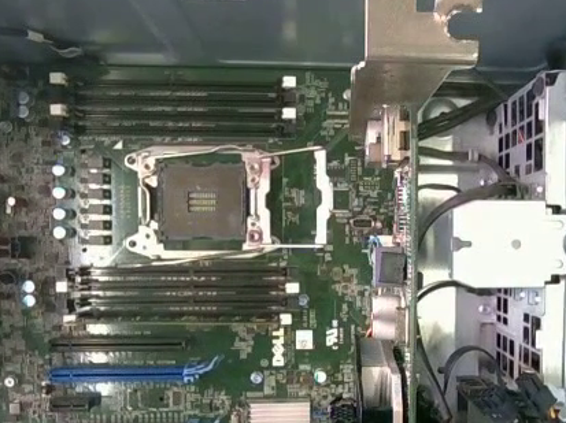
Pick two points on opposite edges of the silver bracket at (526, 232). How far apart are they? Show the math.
Physical size ≈ 4.8 cm
Edge pixels: (526, 200), (526, 286)
Size in the image = 286 - 200 = 86 px
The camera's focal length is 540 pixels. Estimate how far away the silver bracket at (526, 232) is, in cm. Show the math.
Depth = focal length × physical size / size in the image = 540 × 4.8 / 86 = 30.1 cm
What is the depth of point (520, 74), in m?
0.373
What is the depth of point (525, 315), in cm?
33.3
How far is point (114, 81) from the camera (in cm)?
35.6
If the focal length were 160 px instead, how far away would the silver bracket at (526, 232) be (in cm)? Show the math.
Depth = focal length × physical size / size in the image = 160 × 4.8 / 86 = 8.9 cm
